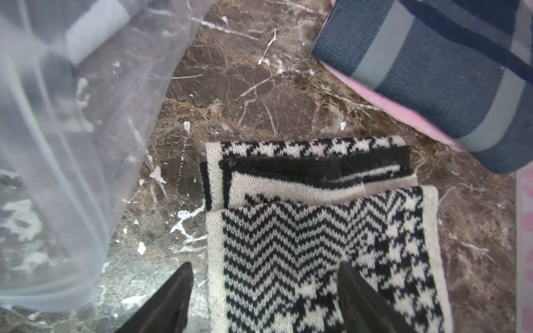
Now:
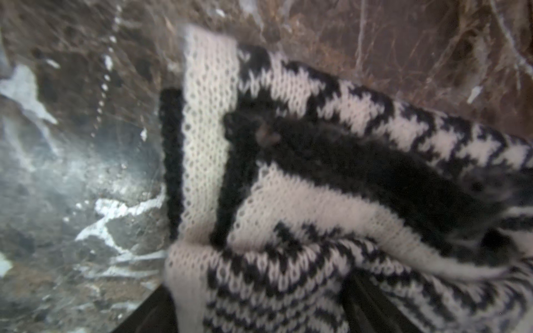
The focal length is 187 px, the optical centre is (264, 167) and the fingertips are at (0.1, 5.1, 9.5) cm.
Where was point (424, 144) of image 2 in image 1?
[306, 152]
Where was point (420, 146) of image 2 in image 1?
[304, 154]
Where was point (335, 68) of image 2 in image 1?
[265, 136]
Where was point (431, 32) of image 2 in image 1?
[303, 111]
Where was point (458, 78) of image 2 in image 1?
[329, 122]
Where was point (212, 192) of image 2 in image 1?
[220, 191]
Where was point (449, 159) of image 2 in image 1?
[324, 155]
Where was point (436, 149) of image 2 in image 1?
[314, 153]
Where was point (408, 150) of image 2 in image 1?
[299, 157]
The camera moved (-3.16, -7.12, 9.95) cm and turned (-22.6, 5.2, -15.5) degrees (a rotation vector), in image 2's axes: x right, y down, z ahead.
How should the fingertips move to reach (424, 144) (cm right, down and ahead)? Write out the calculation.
Match in image 1: (306, 152)
Lens distortion: small
Without the rotation = (306, 152) rotated by (22.6, -5.2, 15.5) degrees = (305, 84)
Shift in x = 305 − 424 = -119 px
Pixels from centre = 305 − 264 = 41 px
Depth = (focal length × move right − pixels from centre × move ahead) / shift = (187 × (-3.16) − 41 × 9.95) / (-119) = (-590.92 − 407.95) / (-119) = -998.87 / (-119) = 8.4 cm
Right of the camera = (x − centre x) × depth / focal length = (424 − 264) × 8.4 / 187 = 7.2 cm
Down from the camera = (y − centre y) × depth / focal length = (144 − 167) × 8.4 / 187 = -1.0 cm
Offset = (right, down, depth) − fingertips = (7.2, -1.0, 8.4) − (0.1, 5.1, 9.5) = (7.1, -6.1, -1.1) cm
If I closed now, would that point be between the fingertips? no
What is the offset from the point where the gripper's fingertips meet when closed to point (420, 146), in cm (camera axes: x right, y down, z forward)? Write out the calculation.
Match in image 1: (304, 154)
Lens distortion: small
Without the rotation = (304, 154) rotated by (22.6, -5.2, 15.5) degrees = (302, 86)
Shift in x = 302 − 420 = -118 px
Pixels from centre = 302 − 264 = 38 px
Depth = (focal length × move right − pixels from centre × move ahead) / shift = (187 × (-3.16) − 38 × 9.95) / (-118) = (-590.92 − 378.1) / (-118) = -969.02 / (-118) = 8.2 cm
Right of the camera = (x − centre x) × depth / focal length = (420 − 264) × 8.2 / 187 = 6.8 cm
Down from the camera = (y − centre y) × depth / focal length = (146 − 167) × 8.2 / 187 = -0.9 cm
Offset = (right, down, depth) − fingertips = (6.8, -0.9, 8.2) − (0.1, 5.1, 9.5) = (6.7, -6.0, -1.3) cm
If I closed now, would that point be between the fingertips? no
